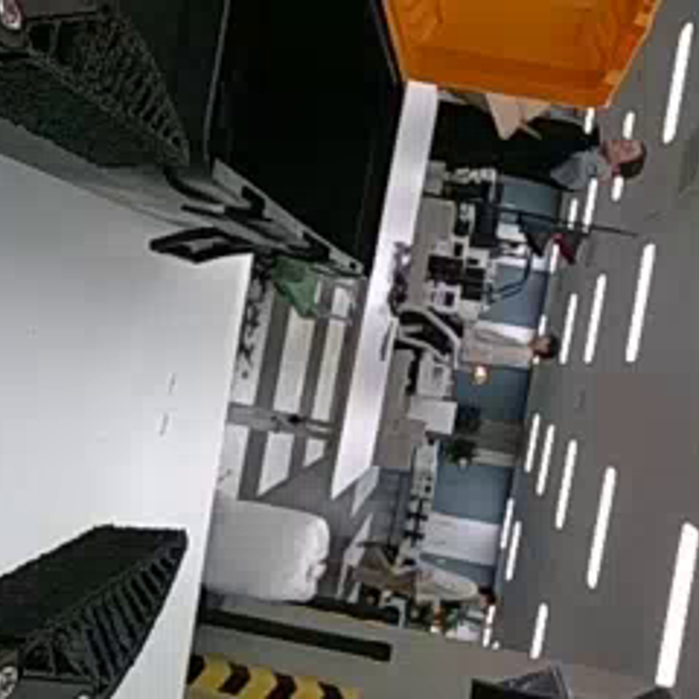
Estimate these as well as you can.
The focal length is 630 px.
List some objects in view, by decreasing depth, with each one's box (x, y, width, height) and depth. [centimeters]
green plastic object: [271, 256, 49, 64], 269.7 cm
orange plastic bin: [384, 0, 277, 108], 52.7 cm

